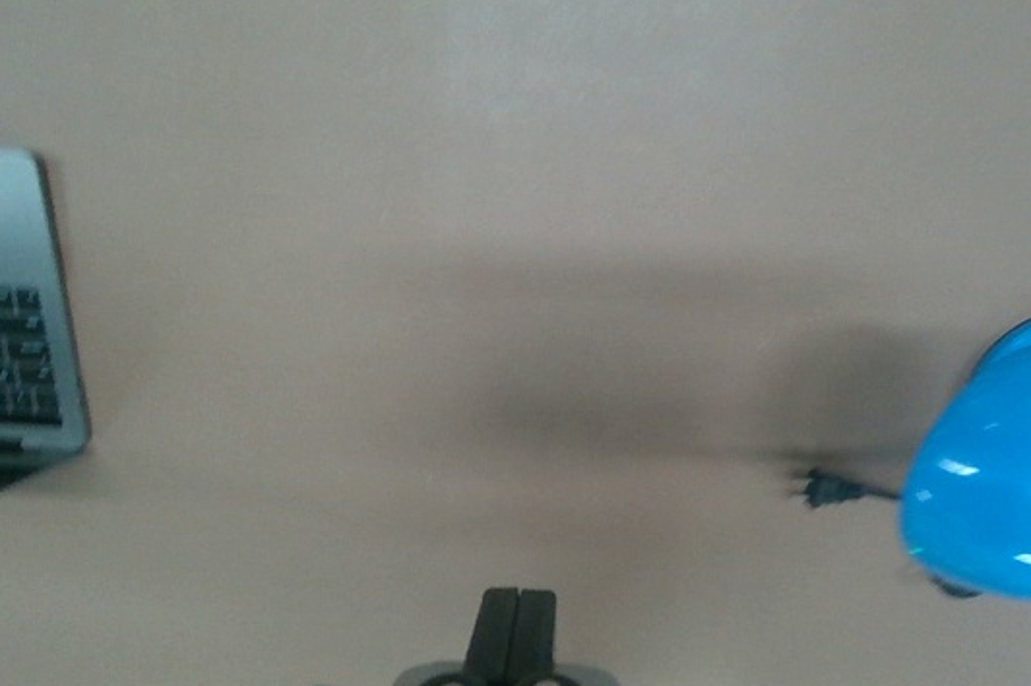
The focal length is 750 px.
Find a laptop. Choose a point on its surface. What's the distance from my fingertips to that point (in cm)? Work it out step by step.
Where the fingertips would meet: at (523, 636), depth ≈ 16.4 cm
Laptop: at (18, 419), depth ≈ 54.0 cm
Ahead = object depth - fingertip depth = 54.0 - 16.4 = 37.6 cm
Right of the fingertips ≈ -39.3 cm
Down from the fingertips ≈ -1.9 cm
Straight-line distance = sqrt(ahead^2 + right^2 + down^2) = sqrt(37.6^2 + (-39.3)^2 + (-1.9)^2) = 54.4 cm
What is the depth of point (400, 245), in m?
0.498
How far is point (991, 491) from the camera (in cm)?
29.1
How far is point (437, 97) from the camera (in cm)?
46.9
